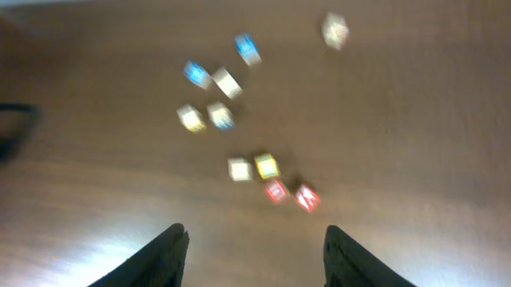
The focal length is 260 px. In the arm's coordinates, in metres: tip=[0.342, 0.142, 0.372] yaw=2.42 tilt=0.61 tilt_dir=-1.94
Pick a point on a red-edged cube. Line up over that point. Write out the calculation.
Red-edged cube: pixel (307, 198)
Going straight down, the gripper lands at: (303, 191)
Offset right in the picture ~ 0.007 m
Offset up in the picture ~ -0.012 m
Picture right, in the arm's axes = (cos(yaw), sin(yaw)) = (cos(2.42), sin(2.42)) = (-0.751, 0.661)
Picture up, in the arm's axes = (-sin(yaw), cos(yaw)) = (-0.661, -0.751)
Move = offset right * picture right + offset up * picture up = 0.007 * (-0.751, 0.661) + (-0.012) * (-0.661, -0.751) = (0.003, 0.014) m
Goal = tip + move = (0.342, 0.142) + (0.003, 0.014) = (0.345, 0.156) m
Distance to move = sqrt(0.003**2 + 0.014**2) = 0.014 m
Lined up before the move (within 0.02 m)? 0.014 < 0.02, so yes
